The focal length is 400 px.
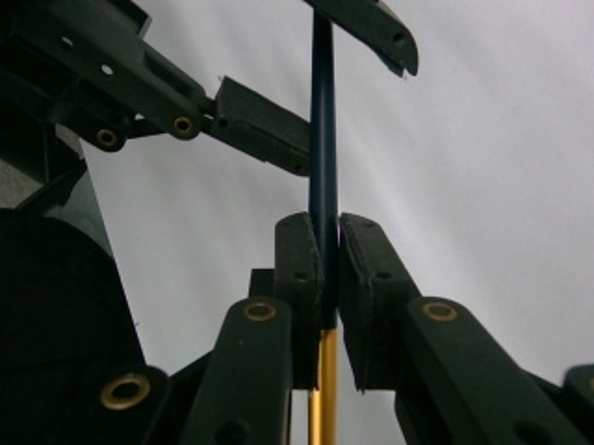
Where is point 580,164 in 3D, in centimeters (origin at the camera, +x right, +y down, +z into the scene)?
(11.6, -2.4, 16.6)

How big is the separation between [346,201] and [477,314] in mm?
72

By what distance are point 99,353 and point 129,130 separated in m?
0.165

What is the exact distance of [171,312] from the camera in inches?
7.48

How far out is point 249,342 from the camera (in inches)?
2.42

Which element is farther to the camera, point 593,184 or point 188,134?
point 593,184

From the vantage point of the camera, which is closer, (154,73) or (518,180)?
(154,73)

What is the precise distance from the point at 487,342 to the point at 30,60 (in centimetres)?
12.3

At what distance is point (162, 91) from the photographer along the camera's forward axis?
109 millimetres

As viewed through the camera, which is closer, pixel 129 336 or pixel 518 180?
pixel 518 180

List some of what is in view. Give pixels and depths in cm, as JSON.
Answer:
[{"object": "thin rod", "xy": [323, 139], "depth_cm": 9.3}]

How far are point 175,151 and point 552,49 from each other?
0.183m

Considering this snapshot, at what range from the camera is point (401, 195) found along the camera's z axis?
179 millimetres

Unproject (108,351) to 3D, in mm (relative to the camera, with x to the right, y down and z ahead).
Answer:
(-111, 76, 234)

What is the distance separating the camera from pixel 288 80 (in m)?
0.205

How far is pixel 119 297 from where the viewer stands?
26.8 centimetres

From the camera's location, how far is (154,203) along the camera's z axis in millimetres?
205

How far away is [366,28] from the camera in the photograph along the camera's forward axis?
10.4 cm
